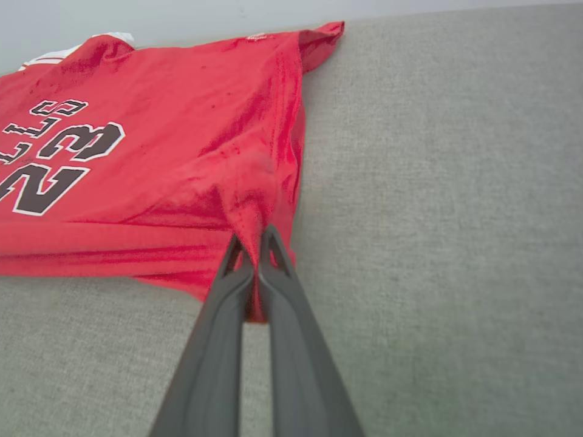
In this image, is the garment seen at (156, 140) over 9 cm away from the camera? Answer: Yes.
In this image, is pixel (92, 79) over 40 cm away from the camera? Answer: No.
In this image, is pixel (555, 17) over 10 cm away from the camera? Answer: Yes.
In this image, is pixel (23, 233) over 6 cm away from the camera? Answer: Yes.
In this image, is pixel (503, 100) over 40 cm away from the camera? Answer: No.
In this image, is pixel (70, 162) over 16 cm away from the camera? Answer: Yes.
